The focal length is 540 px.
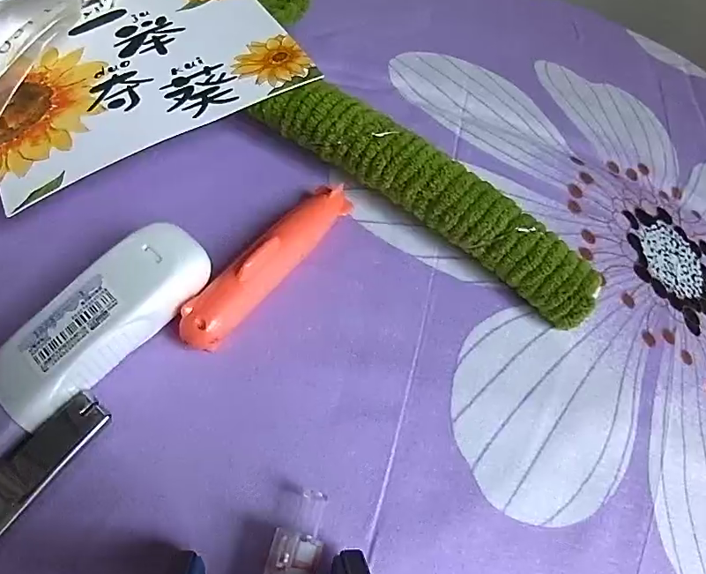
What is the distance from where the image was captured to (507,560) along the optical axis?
124mm

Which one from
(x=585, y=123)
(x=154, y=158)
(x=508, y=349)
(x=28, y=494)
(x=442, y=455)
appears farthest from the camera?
(x=585, y=123)

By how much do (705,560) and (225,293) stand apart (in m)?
0.168

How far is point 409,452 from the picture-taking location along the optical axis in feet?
0.447

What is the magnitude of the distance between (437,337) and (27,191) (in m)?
0.131

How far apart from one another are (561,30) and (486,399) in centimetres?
24.7

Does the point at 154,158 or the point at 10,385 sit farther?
the point at 154,158

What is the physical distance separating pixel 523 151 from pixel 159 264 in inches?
5.75

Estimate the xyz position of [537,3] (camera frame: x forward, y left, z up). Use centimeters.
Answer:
(29.7, -11.9, 18.4)

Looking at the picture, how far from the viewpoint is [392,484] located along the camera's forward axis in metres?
0.131

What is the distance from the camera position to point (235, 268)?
0.475 ft

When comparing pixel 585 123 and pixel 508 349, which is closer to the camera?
pixel 508 349

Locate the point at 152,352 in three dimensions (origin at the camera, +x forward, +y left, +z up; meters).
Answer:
(0.141, 0.054, -0.017)

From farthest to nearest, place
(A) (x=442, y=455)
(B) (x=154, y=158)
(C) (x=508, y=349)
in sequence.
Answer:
(B) (x=154, y=158), (C) (x=508, y=349), (A) (x=442, y=455)

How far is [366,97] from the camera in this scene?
0.693 ft

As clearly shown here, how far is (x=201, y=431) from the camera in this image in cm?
13.1

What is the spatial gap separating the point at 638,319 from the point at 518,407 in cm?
6.5

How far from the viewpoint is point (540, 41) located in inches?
10.52

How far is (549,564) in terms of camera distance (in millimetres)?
125

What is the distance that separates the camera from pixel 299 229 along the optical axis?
15.6 centimetres

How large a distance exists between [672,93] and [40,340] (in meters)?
0.338

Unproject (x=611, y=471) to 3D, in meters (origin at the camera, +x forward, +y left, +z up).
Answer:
(0.142, -0.078, -0.049)

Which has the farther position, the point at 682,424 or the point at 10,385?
the point at 682,424
